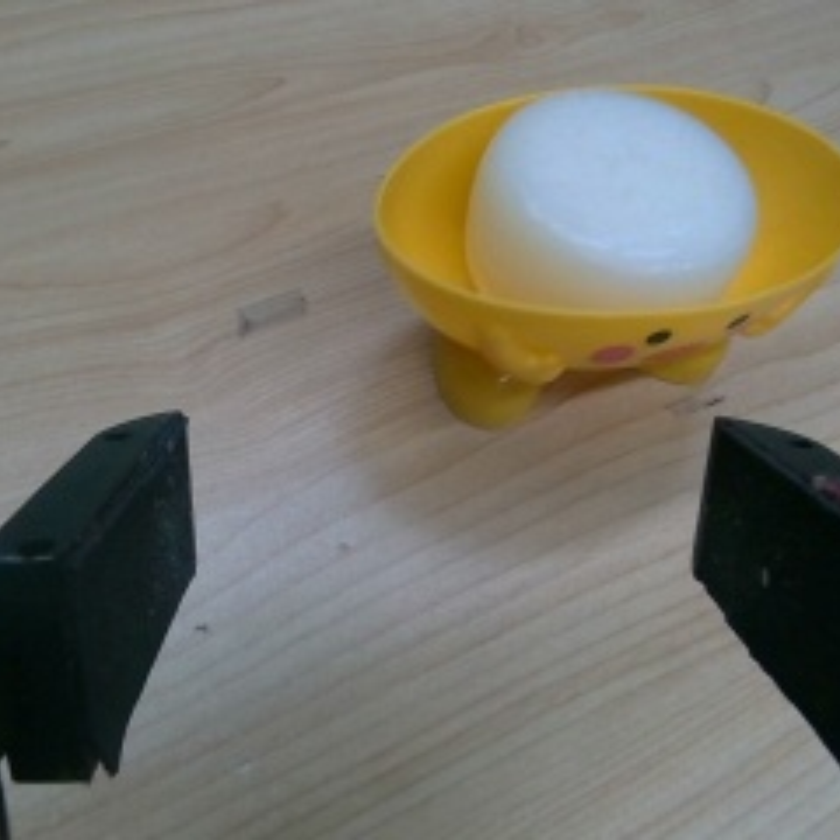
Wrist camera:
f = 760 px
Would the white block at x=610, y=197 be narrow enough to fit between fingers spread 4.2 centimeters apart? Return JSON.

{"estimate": false}

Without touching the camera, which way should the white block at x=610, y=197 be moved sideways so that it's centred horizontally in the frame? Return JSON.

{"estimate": "left"}

